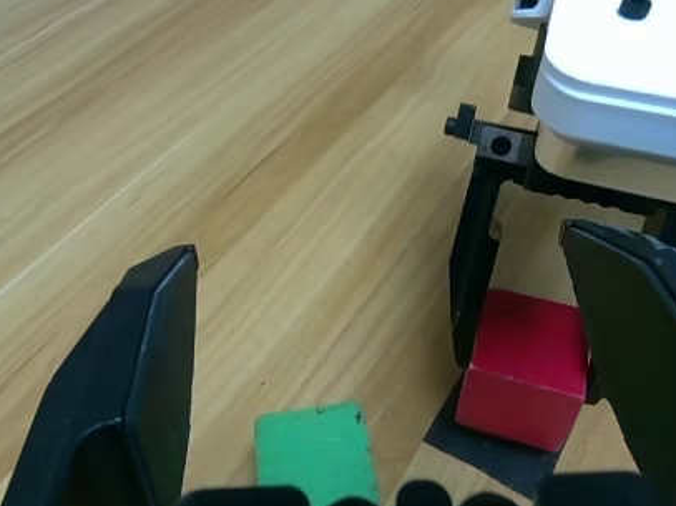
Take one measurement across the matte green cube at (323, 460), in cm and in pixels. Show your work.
Real span ~ 4.1 cm
Endpoints: (256, 470), (371, 453)
Span in pixels = sqrt((371 - 256)**2 + (470 - 453)**2) = 116 px
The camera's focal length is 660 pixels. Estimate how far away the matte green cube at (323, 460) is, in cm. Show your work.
Distance from the camera = focal length * real span / span in pixels = 660 * 4.1 / 116 = 23.3 cm
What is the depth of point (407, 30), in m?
0.481
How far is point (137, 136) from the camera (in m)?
0.411
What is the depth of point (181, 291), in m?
0.116
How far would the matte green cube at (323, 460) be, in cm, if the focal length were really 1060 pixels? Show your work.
Distance from the camera = focal length * real span / span in pixels = 1060 * 4.1 / 116 = 37.5 cm
